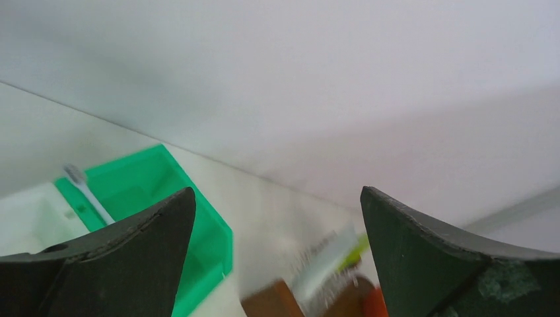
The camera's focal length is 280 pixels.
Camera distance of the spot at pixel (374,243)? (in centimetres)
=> Somewhere near 12.7 cm.
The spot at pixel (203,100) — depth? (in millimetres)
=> I'd estimate 391 mm.
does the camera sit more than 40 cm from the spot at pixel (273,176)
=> Yes.
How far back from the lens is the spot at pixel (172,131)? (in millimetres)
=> About 429 mm from the camera.
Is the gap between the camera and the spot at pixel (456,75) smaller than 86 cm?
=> Yes.
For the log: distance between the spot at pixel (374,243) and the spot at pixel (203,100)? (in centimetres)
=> roughly 32.6 cm
